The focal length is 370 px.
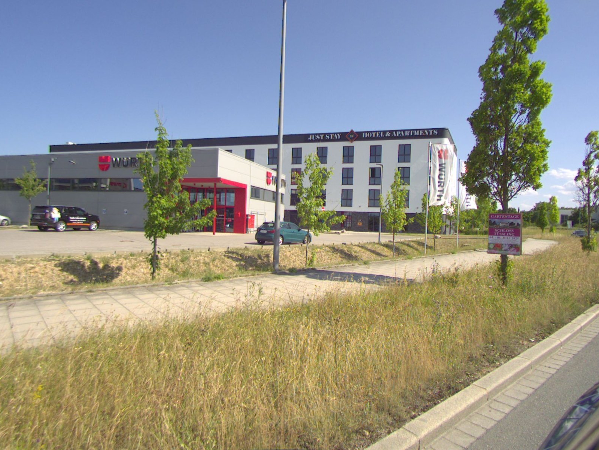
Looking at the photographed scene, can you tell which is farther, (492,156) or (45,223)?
(45,223)

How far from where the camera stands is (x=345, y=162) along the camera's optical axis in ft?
185

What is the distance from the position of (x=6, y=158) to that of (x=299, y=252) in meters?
34.4

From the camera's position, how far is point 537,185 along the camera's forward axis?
801 cm

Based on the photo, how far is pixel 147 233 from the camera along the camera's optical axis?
11.8 metres

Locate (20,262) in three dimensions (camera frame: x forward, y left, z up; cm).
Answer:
(1217, 939, -122)

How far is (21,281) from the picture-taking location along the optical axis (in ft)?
37.6

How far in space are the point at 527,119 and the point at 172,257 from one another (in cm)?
1325

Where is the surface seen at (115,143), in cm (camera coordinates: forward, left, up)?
(6901, 3490, 1473)

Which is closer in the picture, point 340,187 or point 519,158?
point 519,158

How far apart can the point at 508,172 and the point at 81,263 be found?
13.5 meters

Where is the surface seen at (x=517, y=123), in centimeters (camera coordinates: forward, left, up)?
(865, -497, 222)

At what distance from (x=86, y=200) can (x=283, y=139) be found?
3075 cm

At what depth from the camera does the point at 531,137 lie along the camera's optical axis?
26.1ft

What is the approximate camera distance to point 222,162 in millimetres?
30228

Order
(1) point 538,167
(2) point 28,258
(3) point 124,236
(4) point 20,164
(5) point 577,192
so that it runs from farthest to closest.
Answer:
(4) point 20,164 → (3) point 124,236 → (5) point 577,192 → (2) point 28,258 → (1) point 538,167

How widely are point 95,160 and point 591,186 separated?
35680 millimetres

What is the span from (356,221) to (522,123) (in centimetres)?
4837

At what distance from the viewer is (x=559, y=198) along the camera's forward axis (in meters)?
54.0

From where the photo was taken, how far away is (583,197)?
17.3 m

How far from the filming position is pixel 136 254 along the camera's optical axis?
599 inches

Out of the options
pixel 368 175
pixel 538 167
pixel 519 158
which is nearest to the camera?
pixel 538 167

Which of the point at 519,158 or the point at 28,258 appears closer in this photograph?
the point at 519,158
